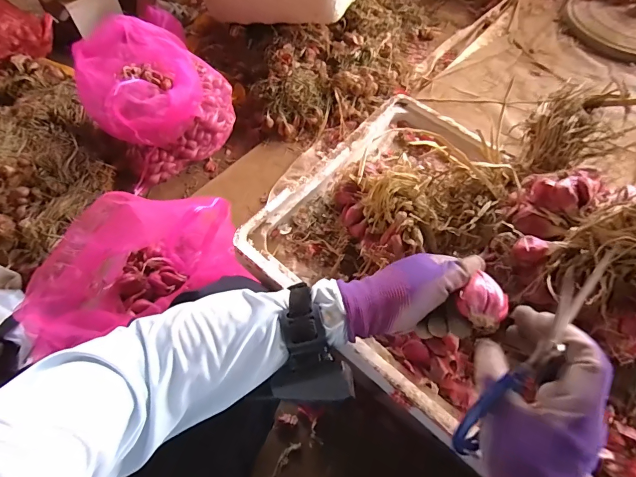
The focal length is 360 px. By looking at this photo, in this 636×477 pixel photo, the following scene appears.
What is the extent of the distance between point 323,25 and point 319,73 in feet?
0.757

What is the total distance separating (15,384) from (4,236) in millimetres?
750

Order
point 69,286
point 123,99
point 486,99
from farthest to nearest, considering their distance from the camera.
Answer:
point 486,99, point 123,99, point 69,286

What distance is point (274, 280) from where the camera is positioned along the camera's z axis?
0.439 meters

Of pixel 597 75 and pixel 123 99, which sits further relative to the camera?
pixel 597 75

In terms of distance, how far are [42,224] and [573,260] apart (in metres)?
0.986

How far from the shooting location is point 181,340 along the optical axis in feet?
0.999

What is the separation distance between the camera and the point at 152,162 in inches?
38.28

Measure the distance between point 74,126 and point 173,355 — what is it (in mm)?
967

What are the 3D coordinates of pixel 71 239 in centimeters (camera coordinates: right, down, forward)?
(-43.2, 0.1, 59.8)

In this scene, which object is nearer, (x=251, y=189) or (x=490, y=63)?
(x=251, y=189)

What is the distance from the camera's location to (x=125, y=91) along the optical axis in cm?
81.6

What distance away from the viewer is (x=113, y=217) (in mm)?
599

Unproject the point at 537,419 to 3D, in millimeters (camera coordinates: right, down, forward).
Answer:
(145, 120, 261)

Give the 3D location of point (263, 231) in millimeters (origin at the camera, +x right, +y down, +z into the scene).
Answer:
(-75, -10, 480)

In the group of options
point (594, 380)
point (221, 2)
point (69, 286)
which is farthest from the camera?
point (221, 2)

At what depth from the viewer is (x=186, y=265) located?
660 mm

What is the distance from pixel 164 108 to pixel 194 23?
744 millimetres

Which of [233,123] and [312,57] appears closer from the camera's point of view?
[233,123]

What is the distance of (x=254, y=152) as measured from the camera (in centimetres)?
107.4

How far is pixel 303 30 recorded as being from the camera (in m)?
1.241

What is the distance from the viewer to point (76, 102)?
96.1 cm

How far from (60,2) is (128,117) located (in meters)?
0.696
